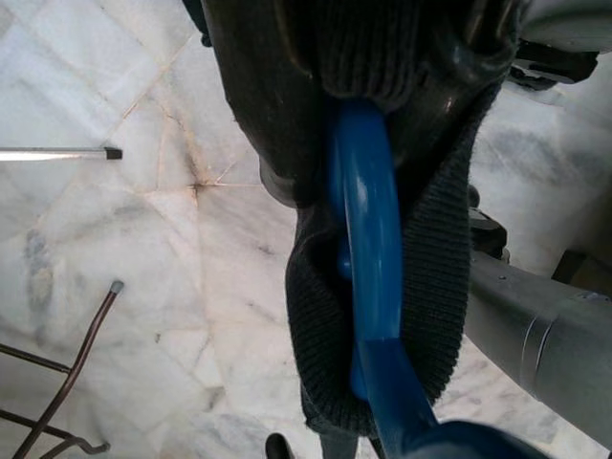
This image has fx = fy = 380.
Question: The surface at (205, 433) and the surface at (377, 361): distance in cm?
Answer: Roughly 125.9 cm.

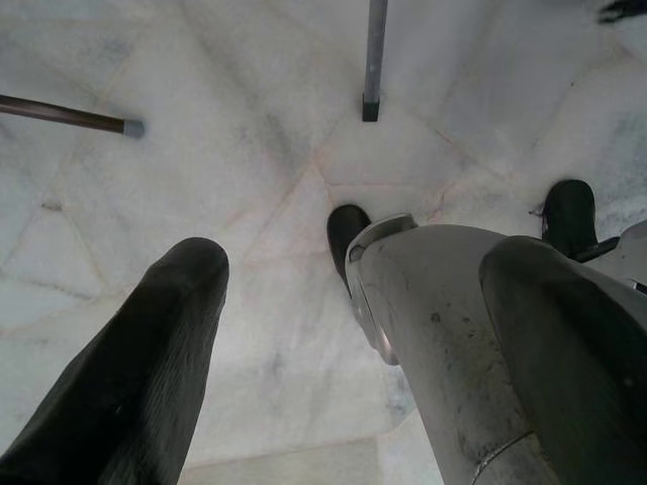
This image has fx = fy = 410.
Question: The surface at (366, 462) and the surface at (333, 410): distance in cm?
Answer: Roughly 10.3 cm.

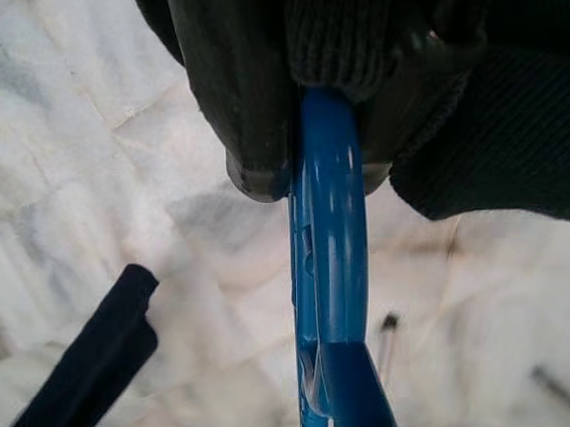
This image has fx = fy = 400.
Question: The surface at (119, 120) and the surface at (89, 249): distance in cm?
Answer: Roughly 29.9 cm.

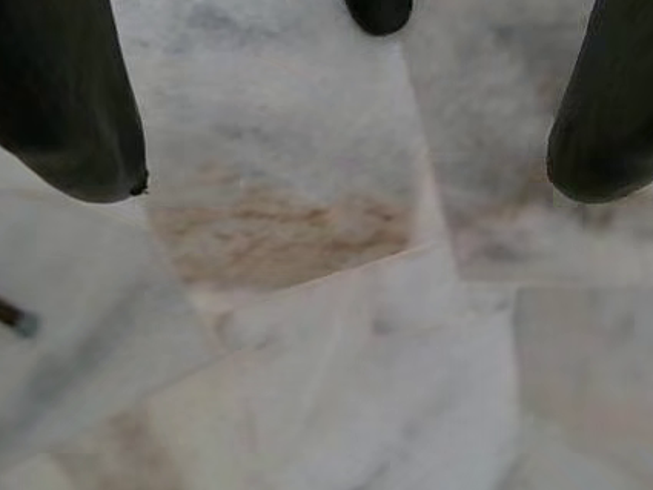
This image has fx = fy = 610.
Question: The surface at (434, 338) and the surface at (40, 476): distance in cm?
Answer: Roughly 53.4 cm.

